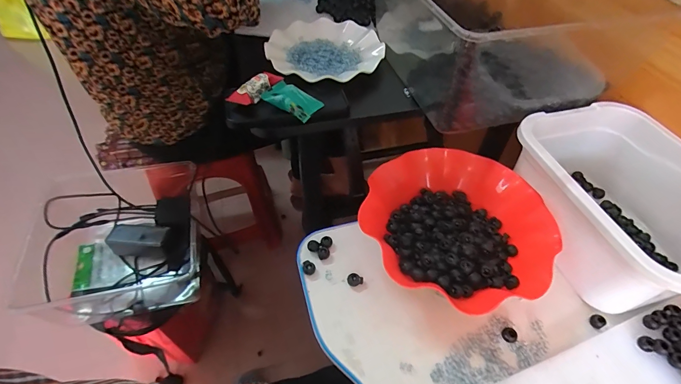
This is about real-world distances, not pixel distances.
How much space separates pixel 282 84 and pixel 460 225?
11.84 inches

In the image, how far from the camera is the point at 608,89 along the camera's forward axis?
49.6 centimetres

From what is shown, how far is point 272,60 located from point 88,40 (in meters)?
0.357

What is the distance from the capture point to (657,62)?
44.4 centimetres

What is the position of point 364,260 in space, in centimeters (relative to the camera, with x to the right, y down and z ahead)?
(3.0, 8.7, 44.2)

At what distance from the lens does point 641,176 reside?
482 mm

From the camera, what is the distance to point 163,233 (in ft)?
2.581

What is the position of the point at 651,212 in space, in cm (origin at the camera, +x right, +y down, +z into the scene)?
(42.4, 2.8, 47.6)

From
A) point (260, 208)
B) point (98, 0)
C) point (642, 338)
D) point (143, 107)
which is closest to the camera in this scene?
point (642, 338)

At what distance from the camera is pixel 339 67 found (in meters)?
0.537

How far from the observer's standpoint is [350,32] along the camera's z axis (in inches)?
23.63

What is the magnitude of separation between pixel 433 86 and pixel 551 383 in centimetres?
39.0

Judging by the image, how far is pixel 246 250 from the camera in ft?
3.749

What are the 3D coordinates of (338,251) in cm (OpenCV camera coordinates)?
(-0.2, 7.8, 45.9)

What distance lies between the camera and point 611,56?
1.613 feet

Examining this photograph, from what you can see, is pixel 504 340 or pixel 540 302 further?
pixel 540 302

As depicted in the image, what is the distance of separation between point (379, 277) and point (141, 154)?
0.731m

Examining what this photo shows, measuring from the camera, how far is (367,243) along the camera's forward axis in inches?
18.03

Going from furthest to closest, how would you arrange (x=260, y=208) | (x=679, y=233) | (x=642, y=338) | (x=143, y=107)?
(x=260, y=208) > (x=143, y=107) > (x=679, y=233) > (x=642, y=338)

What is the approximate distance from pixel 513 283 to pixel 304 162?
91.0cm

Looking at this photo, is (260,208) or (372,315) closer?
(372,315)

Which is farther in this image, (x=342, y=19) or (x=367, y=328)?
(x=342, y=19)

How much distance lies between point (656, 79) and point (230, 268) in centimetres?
111.9
